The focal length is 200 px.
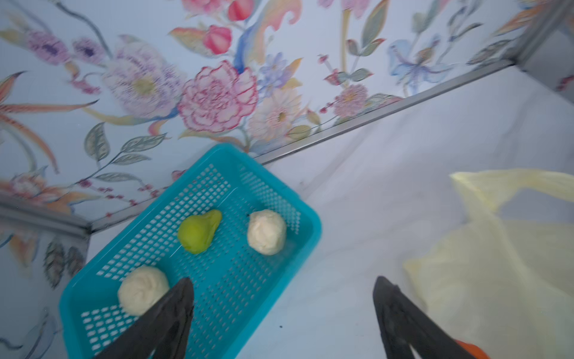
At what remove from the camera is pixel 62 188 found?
1.350 feet

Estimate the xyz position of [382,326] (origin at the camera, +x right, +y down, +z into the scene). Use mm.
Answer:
(41, 59, 90)

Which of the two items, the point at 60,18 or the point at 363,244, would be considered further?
the point at 363,244

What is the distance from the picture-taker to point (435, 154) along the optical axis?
0.43 metres

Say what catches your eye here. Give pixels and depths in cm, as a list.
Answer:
- green pear (199, 231): 36.7 cm
- cream pear (266, 231): 33.5 cm
- teal basket (274, 189): 33.8 cm

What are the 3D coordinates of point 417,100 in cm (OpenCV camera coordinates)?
(32.9, -19.0, 51.2)

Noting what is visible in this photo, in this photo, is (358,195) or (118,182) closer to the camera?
(358,195)

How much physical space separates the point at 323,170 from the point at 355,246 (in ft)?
0.53

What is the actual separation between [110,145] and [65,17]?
20.1cm

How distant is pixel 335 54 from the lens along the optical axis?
390 mm

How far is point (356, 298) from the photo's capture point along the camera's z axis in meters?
0.34

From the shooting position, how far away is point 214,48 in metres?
0.31

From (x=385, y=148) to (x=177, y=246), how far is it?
0.49 meters

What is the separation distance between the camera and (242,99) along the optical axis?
393 mm

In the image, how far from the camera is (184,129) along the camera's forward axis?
40.0 cm

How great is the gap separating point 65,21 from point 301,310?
1.617 feet

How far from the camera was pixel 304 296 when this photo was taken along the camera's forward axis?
0.35 meters

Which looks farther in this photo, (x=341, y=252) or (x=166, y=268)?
(x=166, y=268)
